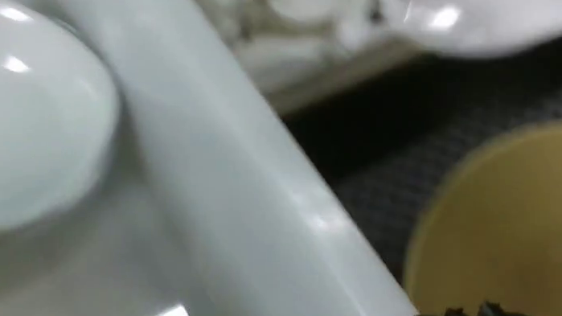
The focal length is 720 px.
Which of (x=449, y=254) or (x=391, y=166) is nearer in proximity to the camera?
(x=449, y=254)

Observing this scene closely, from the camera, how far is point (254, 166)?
300mm

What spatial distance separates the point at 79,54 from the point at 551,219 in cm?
27.1

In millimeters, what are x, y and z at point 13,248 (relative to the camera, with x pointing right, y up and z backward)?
(-152, -51, -397)

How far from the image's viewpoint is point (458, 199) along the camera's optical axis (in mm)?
373

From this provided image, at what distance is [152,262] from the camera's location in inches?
16.04

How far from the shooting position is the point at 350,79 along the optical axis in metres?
0.377

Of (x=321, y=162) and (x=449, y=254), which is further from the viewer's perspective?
(x=321, y=162)

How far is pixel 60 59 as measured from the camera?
38.3 centimetres

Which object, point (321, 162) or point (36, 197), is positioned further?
point (321, 162)

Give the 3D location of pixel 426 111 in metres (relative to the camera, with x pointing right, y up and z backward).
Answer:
(0.093, 0.030, -0.489)

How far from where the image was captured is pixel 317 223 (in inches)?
11.18

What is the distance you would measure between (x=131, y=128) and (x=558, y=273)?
0.831 feet

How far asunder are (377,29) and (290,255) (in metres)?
0.161

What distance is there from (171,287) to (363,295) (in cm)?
15.9

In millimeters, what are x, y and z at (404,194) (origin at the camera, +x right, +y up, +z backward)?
(75, -23, -457)

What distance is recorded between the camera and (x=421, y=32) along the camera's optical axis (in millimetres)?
399

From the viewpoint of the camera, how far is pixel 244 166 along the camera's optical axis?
0.306m

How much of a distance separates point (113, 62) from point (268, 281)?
0.478 ft

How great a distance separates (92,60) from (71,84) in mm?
17

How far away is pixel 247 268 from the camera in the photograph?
34.9 centimetres
